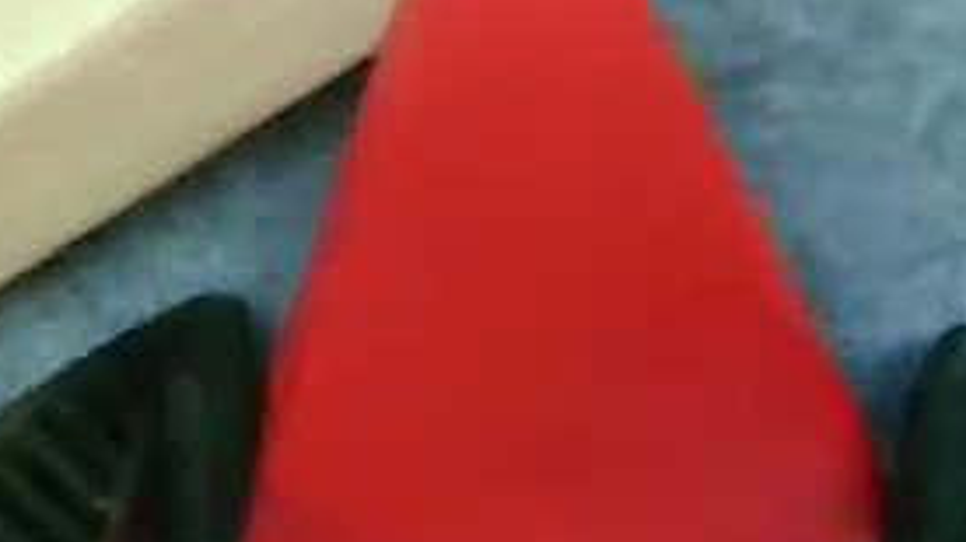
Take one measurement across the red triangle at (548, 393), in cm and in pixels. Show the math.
Actual size ≈ 4.3 cm
Opposite edges: (295, 306), (878, 506)
Size in pixels = √((878 - 295)² + (506 - 306)²) = 616 px
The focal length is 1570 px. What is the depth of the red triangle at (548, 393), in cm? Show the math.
Distance from the camera = focal length · actual size / size in pixels = 1570 · 4.3 / 616 = 11.0 cm
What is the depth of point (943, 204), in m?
0.111
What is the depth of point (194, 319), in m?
0.111
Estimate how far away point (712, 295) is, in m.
0.100
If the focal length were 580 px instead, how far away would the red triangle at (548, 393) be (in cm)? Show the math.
Distance from the camera = focal length · actual size / size in pixels = 580 · 4.3 / 616 = 4.0 cm
